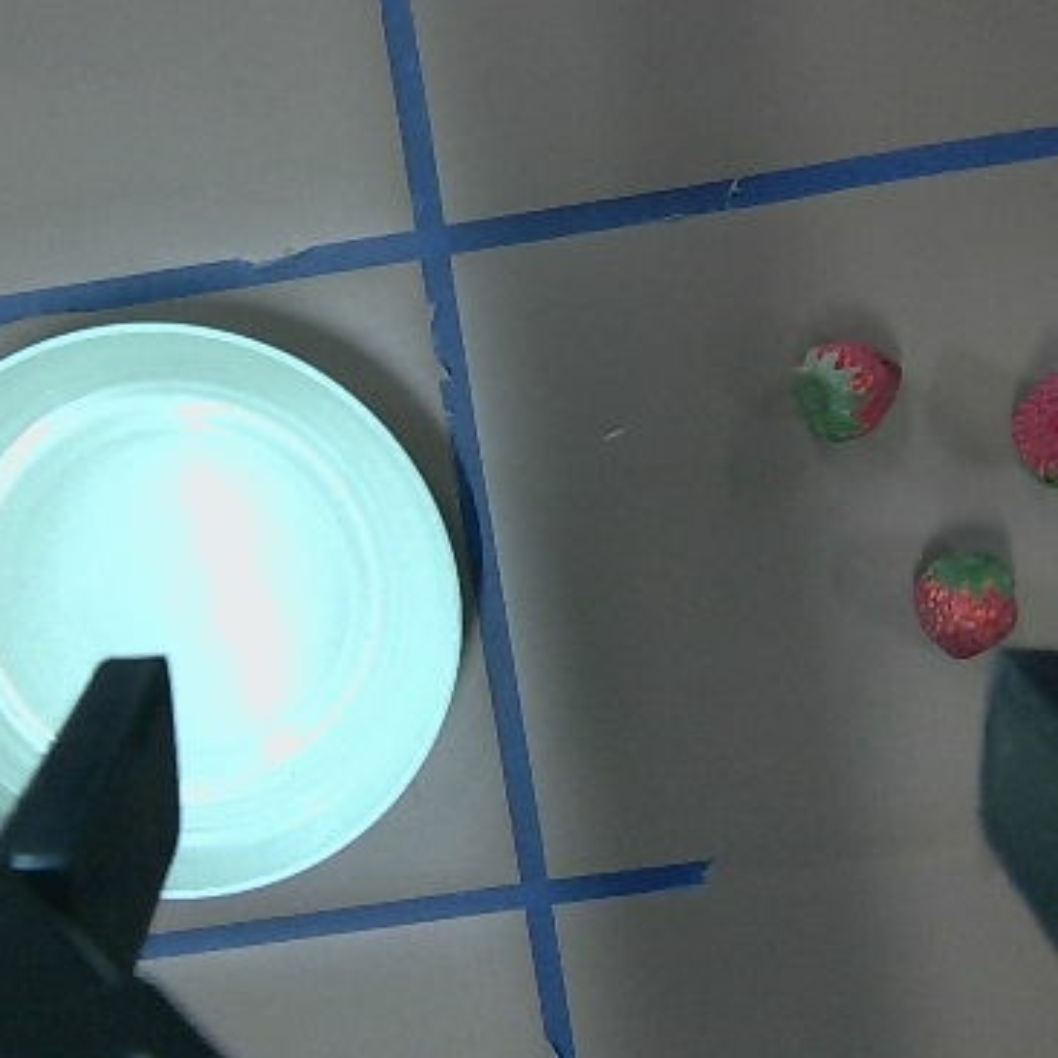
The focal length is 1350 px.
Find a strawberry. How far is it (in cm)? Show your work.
Position in the image: (961, 591)
Endpoints: (965, 553), (965, 657)
Span in pixels = 657 - 553 = 104 px
Physical span: about 3.4 cm
Depth = focal length * physical span / span in pixels = 1350 * 3.4 / 104 = 44.1 cm
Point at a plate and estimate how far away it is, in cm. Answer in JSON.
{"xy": [140, 489], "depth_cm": 45.6}
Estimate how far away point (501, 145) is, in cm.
43.8
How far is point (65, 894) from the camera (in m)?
0.110
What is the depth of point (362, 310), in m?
0.448
